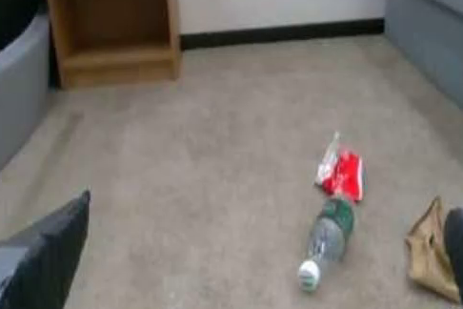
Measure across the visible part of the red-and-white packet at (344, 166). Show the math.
True span: about 8.7 cm
Endpoints: (322, 161), (362, 171)
Apparent span = sqrt((362 - 322)^2 + (171 - 161)^2) = 41 px
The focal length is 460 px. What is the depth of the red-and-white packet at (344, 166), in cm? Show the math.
Distance from the camera = focal length * true span / apparent span = 460 * 8.7 / 41 = 97.6 cm
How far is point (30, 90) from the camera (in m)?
1.261
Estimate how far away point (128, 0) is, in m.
1.742
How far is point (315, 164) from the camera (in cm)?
106.0
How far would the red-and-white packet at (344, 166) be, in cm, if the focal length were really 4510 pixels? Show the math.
Distance from the camera = focal length * true span / apparent span = 4510 * 8.7 / 41 = 957.0 cm
